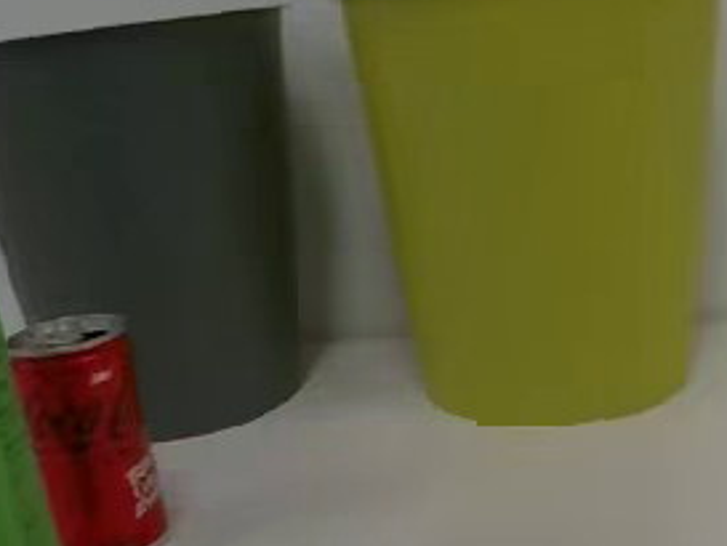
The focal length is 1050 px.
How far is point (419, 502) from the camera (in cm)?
49.7
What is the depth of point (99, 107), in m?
0.522
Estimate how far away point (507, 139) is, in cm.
49.4
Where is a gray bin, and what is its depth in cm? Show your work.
Pixel: (166, 179)
Endpoints: (105, 29), (157, 439)
Apparent size = √((157 - 105)² + (439 - 29)²) = 413 px
Real size ≈ 22.5 cm
Distance from the camera = focal length · real size / apparent size = 1050 · 22.5 / 413 = 57.2 cm
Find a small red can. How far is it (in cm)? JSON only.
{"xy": [78, 392], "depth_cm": 43.7}
